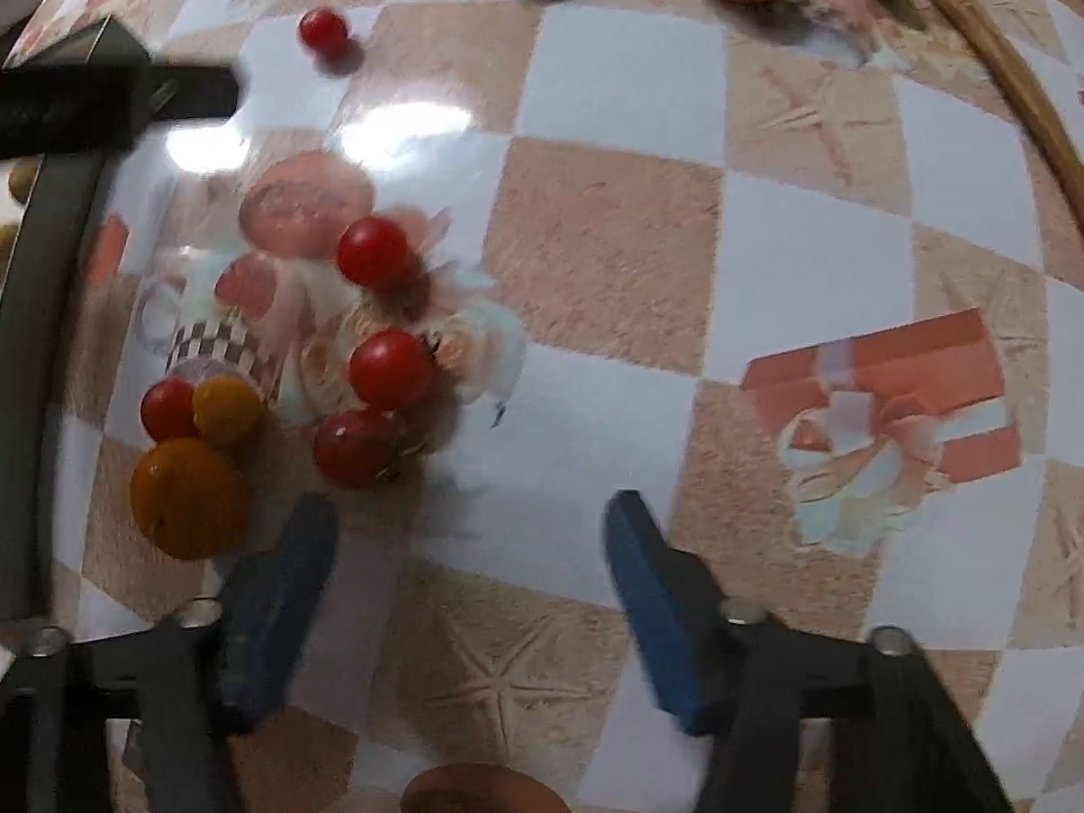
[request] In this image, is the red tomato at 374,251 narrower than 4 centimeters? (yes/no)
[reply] yes
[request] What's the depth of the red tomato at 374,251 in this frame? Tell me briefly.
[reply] About 14.5 centimeters.
